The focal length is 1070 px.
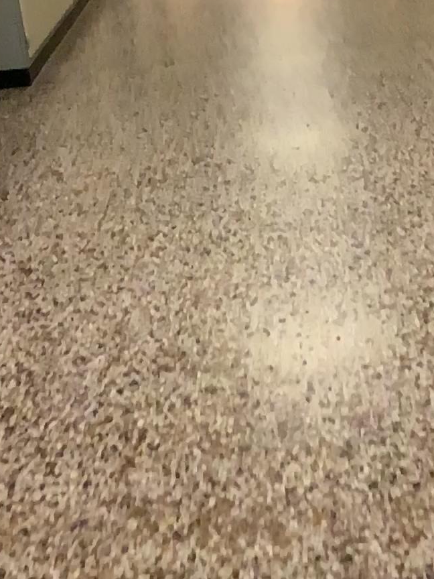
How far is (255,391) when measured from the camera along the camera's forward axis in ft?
8.80

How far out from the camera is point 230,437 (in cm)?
252

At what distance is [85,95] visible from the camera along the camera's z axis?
4.99 metres

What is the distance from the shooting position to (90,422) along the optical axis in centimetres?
263

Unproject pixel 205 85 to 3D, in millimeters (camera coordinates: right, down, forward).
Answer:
(-54, -954, 4949)

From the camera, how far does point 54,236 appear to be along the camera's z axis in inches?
144

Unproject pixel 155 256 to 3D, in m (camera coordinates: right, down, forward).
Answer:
(-0.20, -0.11, 3.43)

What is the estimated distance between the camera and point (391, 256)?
10.7ft

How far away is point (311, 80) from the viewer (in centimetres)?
488

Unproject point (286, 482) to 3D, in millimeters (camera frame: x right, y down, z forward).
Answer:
(151, 417, 2338)

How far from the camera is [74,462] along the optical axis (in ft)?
8.17

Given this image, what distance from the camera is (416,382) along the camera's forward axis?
104 inches
